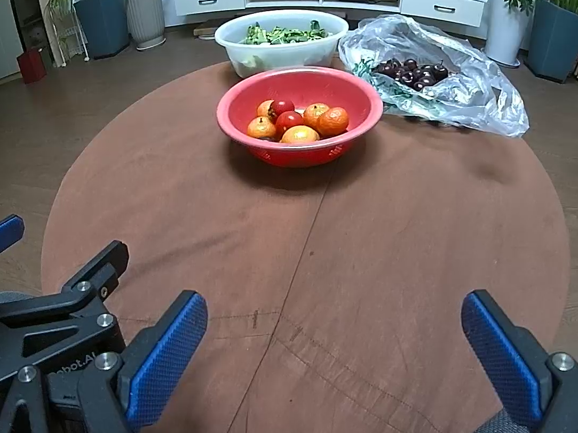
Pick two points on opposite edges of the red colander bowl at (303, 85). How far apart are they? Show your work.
True size: about 18.4 cm
Opposite edges: (216, 117), (380, 117)
Size in pixels = 380 - 216 = 164 px
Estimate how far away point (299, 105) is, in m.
0.450
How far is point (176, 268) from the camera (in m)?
0.274
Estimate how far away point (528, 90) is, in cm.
165.4
